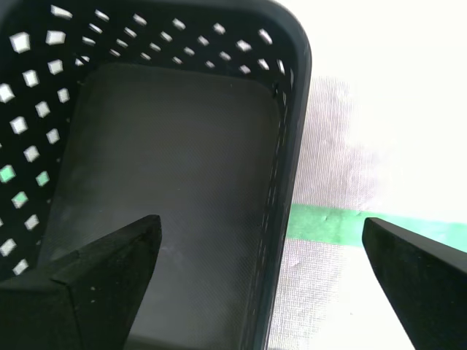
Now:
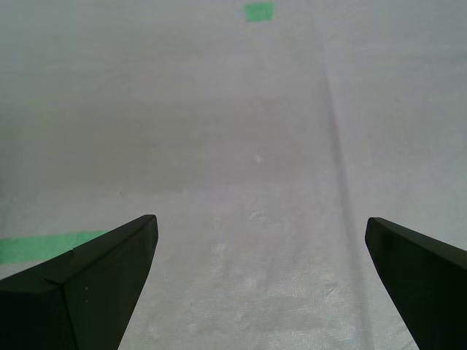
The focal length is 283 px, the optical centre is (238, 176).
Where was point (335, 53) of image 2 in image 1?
out of view
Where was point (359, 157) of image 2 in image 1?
out of view
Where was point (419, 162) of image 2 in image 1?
out of view
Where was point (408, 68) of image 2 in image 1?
out of view
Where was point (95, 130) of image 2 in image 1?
out of view
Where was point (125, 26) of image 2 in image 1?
out of view
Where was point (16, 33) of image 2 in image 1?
out of view
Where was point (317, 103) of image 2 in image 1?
out of view
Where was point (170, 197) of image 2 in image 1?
out of view
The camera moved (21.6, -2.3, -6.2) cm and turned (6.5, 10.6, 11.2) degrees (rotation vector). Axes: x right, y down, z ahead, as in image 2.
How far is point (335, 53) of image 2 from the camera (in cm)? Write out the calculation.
In image 1: out of view, so can't triangulate
Depth by eye ≈ 27.6 cm
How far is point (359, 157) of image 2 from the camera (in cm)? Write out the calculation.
In image 1: out of view, so can't triangulate
Depth by eye ≈ 25.5 cm
